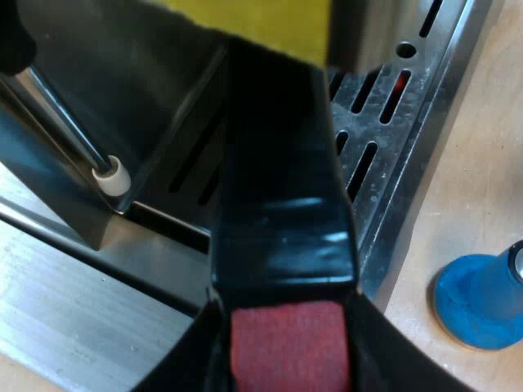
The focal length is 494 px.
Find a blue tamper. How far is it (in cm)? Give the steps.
Location: (478, 301)
Opposite edges: (477, 254), (477, 347)
Size in the image = 347 - 254 = 93 px
Real size: about 4.9 cm
Depth = focal length * real size / size in the image = 494 * 4.9 / 93 = 26.0 cm
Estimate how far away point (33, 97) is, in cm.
15.7
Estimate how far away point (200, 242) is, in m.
0.234
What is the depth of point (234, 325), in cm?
8.8
